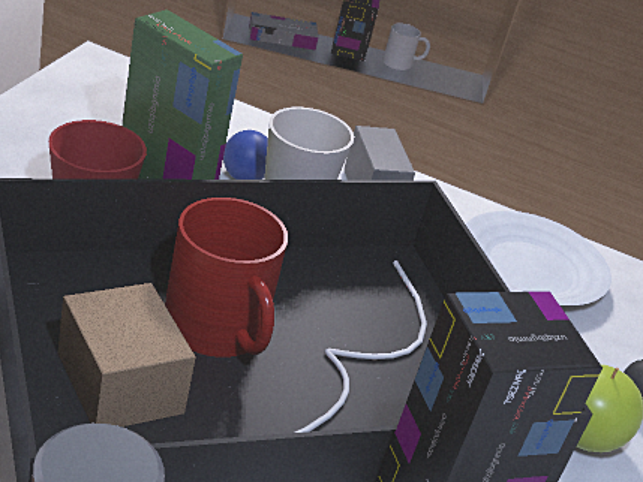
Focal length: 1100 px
(1) Estimate the camera's range to the box at <125, 355>. In m, please. Use a full sentence.
Solution: In camera coordinates, the box at <125, 355> has a depth of 0.762m.
(2) Which is at less depth: the surface at <111, 478> or the surface at <135, 424>? Use a full sentence.
Solution: Measured from the camera, the closer of the surface at <111, 478> and the surface at <135, 424> is the surface at <111, 478>.
(3) I need the actual distance from the box at <125, 355> to the surface at <135, 424>, not the on-screen one. In m, please. Use a full sentence.
Solution: The surface at <135, 424> lies at a distance from the box at <125, 355> of about 0.061m.
(4) Distance from camera: which is greater, the surface at <339, 147> or the surface at <80, 327>? Use a full sentence.
Solution: Of the surface at <339, 147> and the surface at <80, 327>, the camera is farther from the surface at <339, 147>.
(5) I'd like the distance from the camera to the surface at <472, 457>. In m, please. Use a full sentence.
Solution: Relative to the camera, the surface at <472, 457> sits at a depth of 0.656m.
(6) distance camera the surface at <224, 346>
In m, please. Use a full sentence.
Solution: The picture puts the surface at <224, 346> at a depth of 0.864m.
